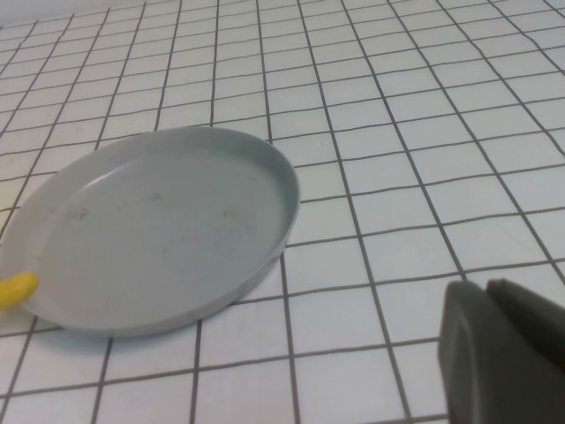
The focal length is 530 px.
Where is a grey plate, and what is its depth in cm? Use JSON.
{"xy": [158, 229], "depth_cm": 36.0}
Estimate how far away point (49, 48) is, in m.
0.651
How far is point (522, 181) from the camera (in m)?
0.352
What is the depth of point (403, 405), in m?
0.243
